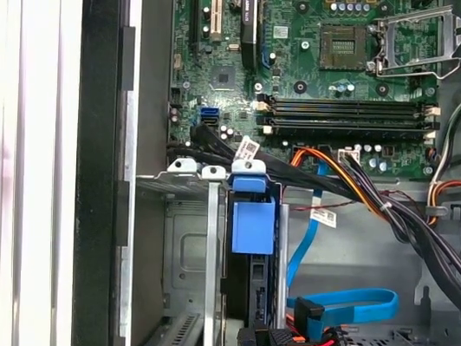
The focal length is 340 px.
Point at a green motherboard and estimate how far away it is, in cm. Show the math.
Location: (316, 48)
Endpoints: (172, 81), (437, 90)
Span in pixels = √((437 − 172)² + (90 − 81)²) = 265 px
Real span ≈ 24.5 cm
Distance from the camera = focal length × real span / span in pixels = 340 × 24.5 / 265 = 31.4 cm
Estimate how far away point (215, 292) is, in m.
0.182
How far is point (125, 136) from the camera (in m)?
0.169
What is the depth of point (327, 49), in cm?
31.8
